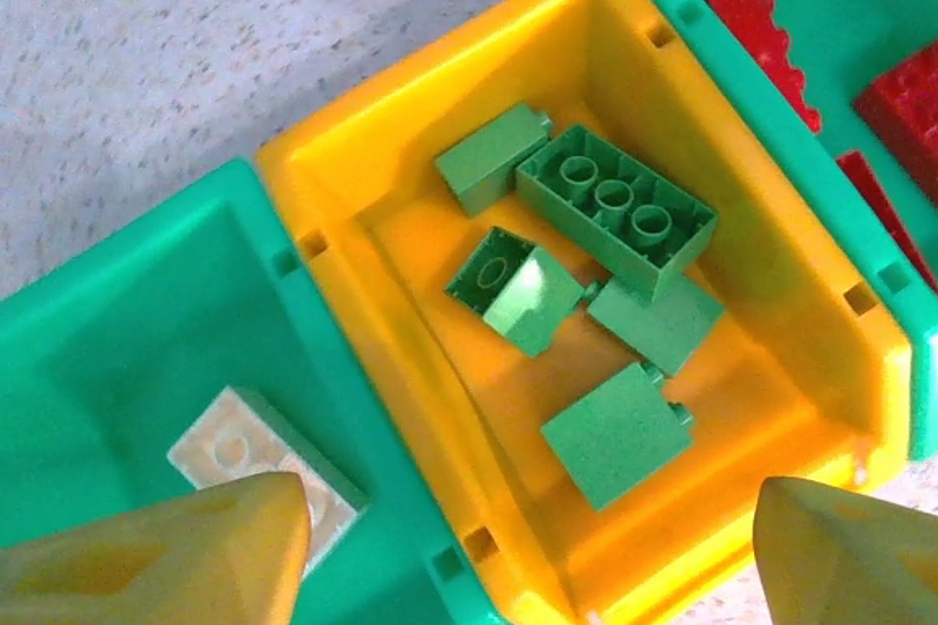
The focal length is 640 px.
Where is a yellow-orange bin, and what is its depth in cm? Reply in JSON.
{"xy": [797, 384], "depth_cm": 21.8}
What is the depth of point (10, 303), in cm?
17.3
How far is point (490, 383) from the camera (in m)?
0.23
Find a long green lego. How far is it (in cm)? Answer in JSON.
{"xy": [634, 220], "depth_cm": 20.9}
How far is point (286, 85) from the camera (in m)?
0.27
